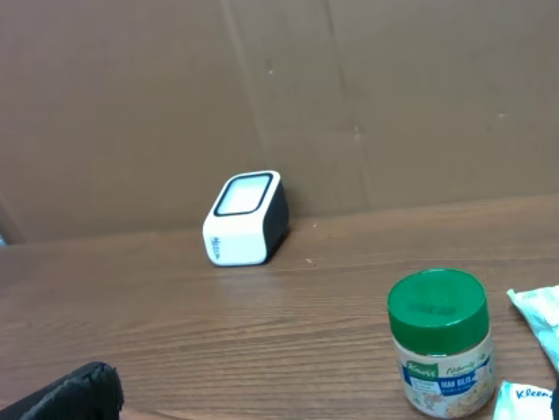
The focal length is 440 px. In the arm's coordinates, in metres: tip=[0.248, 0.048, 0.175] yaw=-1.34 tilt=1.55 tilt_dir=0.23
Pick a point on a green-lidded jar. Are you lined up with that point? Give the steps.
Green-lidded jar: at (436, 300)
Going straight down, the gripper lands: below the picture
Error right in the picture ≈ 0.037 m
Error up in the picture ≈ 0.167 m
Picture right, in the arm's axes = (cos(yaw), sin(yaw)) = (cos(-1.34), sin(-1.34)) = (0.229, -0.973)
Picture up, in the arm's axes = (-sin(yaw), cos(yaw)) = (0.973, 0.229)
Move = error right × picture right + error up × picture up = 0.037 × (0.229, -0.973) + 0.167 × (0.973, 0.229) = (0.171, 0.002) m
New position = tip + move = (0.248, 0.048) + (0.171, 0.002) = (0.419, 0.050) m
Distance to move = √(0.171² + 0.002²) = 0.171 m
Lined up (within 0.02 m)? 0.171 ≥ 0.02, so no
